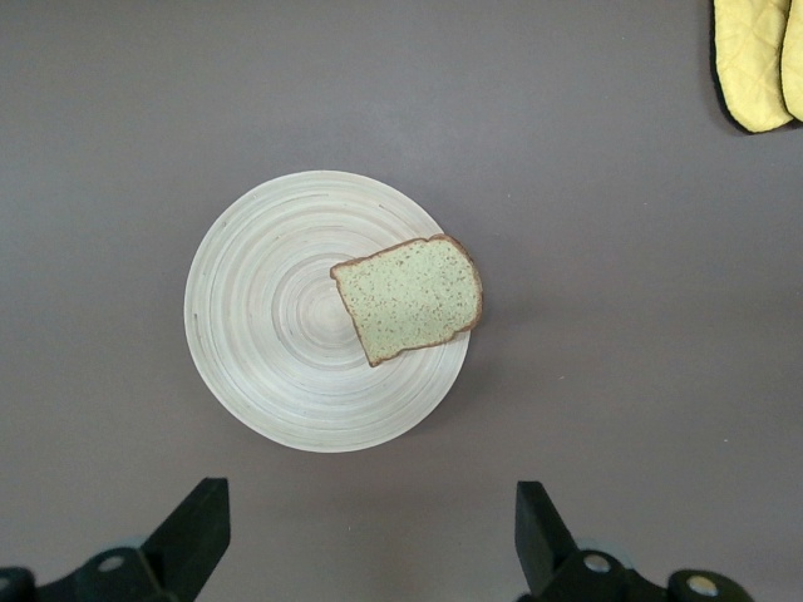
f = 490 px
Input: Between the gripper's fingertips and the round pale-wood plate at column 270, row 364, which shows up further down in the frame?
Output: the gripper's fingertips
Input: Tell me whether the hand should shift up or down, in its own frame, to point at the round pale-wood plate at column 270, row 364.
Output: down
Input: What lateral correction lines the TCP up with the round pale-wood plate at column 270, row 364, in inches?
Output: 5.4 to the left
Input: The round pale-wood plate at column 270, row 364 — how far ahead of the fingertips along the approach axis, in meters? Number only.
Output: 0.367
